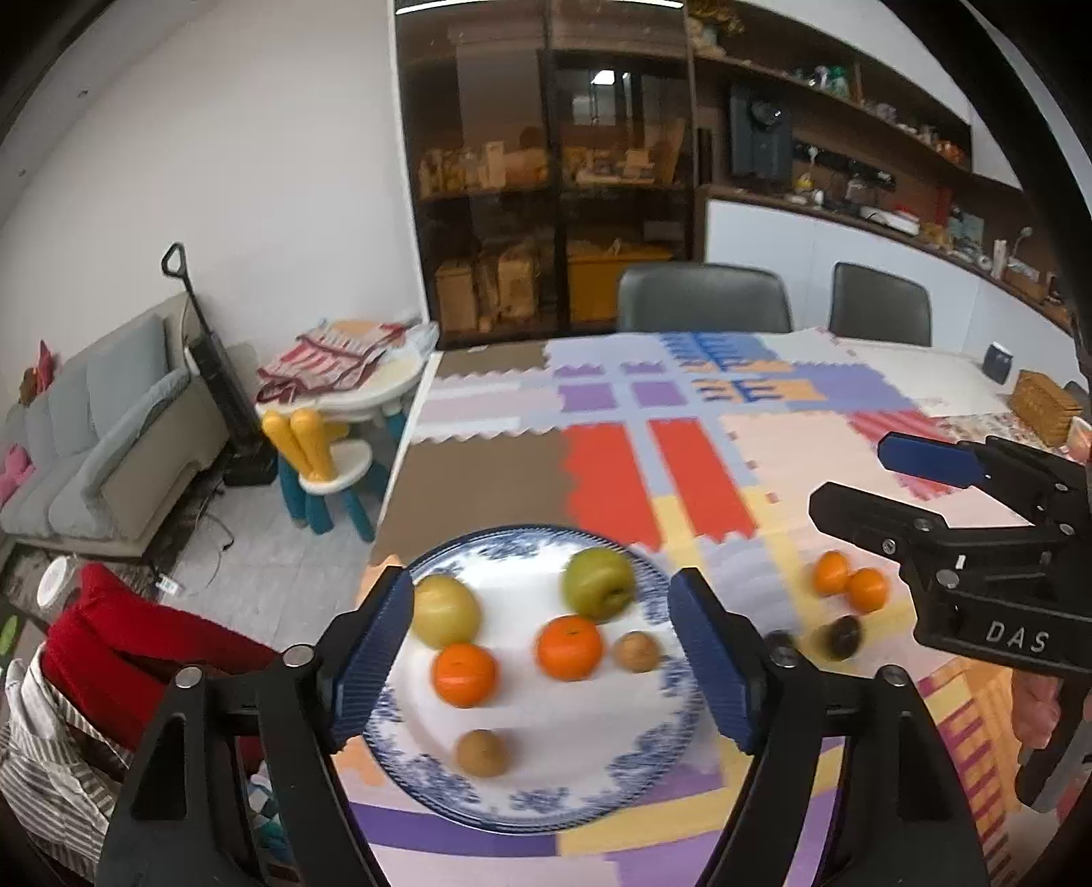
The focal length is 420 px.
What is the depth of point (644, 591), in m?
0.27
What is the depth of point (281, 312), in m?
1.41
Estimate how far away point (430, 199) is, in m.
1.02
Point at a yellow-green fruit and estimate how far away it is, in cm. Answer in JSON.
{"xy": [445, 608], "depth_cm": 22.8}
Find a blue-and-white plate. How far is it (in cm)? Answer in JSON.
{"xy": [593, 744], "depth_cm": 19.3}
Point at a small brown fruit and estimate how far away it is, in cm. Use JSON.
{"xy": [635, 651], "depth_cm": 21.9}
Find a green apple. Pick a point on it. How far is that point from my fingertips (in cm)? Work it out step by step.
Where the fingertips would meet: at (540, 573), depth ≈ 13.1 cm
Green apple: at (597, 583), depth ≈ 23.9 cm
Ahead = object depth − fingertip depth = 23.9 − 13.1 = 10.8 cm
Right of the fingertips ≈ 3.3 cm
Down from the fingertips ≈ 3.5 cm
Straight-line distance = √(ahead² + right² + down²) = √(10.8² + 3.3² + 3.5²) = 11.8 cm
